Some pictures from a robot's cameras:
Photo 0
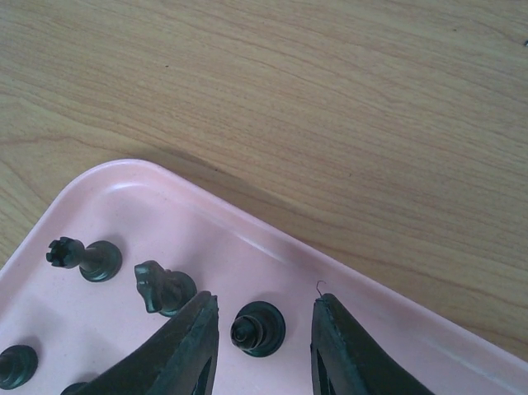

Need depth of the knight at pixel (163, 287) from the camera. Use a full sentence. Relative to the camera, the knight at pixel (163, 287) sits at a depth of 113 mm.
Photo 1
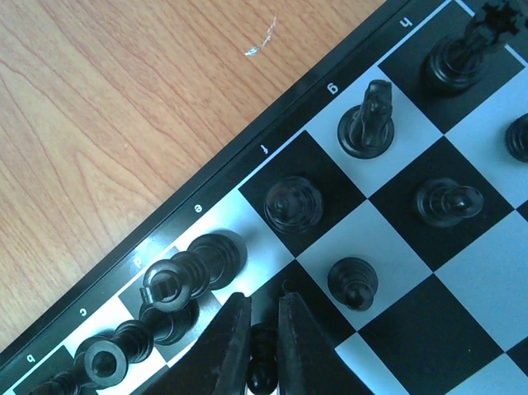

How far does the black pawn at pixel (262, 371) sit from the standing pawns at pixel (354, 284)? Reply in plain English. Straight-line distance, the standing pawns at pixel (354, 284) to the black pawn at pixel (262, 371): 34 mm.
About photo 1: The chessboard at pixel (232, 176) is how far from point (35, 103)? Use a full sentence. Going straight from point (35, 103) to the chessboard at pixel (232, 176) covers 110 mm.
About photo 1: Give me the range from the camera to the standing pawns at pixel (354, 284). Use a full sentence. The camera is separated from the standing pawns at pixel (354, 284) by 87 mm.
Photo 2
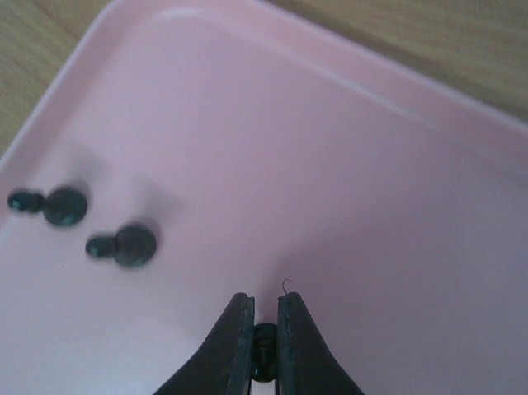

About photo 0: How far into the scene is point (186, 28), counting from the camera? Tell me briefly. The photo places point (186, 28) at a depth of 183 mm.
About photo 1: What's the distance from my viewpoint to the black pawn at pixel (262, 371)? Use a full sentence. The black pawn at pixel (262, 371) has a depth from the camera of 85 mm.
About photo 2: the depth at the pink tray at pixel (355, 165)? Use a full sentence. The pink tray at pixel (355, 165) lies at roughly 106 mm from the camera.
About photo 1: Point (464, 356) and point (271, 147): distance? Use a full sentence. The vector from point (464, 356) to point (271, 147) has a length of 92 mm.
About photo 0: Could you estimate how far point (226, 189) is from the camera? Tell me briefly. Point (226, 189) is at a depth of 147 mm.
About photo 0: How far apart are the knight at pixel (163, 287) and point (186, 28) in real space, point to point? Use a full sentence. Going straight from the knight at pixel (163, 287) to point (186, 28) covers 146 mm.
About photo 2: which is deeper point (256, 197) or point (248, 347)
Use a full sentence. From the camera's viewpoint, the farther of point (256, 197) and point (248, 347) is point (256, 197).
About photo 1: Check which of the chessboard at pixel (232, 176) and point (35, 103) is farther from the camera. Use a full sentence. Of the chessboard at pixel (232, 176) and point (35, 103), the one sitting further away is point (35, 103).
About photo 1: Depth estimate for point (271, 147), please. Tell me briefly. Point (271, 147) sits 113 mm from the camera.
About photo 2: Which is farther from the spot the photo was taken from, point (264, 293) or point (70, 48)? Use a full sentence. Given point (264, 293) and point (70, 48), the farther one from the lens is point (70, 48).
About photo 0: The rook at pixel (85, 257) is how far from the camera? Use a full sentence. Measured from the camera, the rook at pixel (85, 257) is 123 mm away.
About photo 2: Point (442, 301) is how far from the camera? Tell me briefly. In camera coordinates, point (442, 301) has a depth of 96 mm.
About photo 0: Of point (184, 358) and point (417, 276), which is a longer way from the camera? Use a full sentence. Of point (184, 358) and point (417, 276), the one farther from the camera is point (417, 276).
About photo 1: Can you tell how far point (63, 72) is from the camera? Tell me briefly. The scene depth at point (63, 72) is 149 mm.
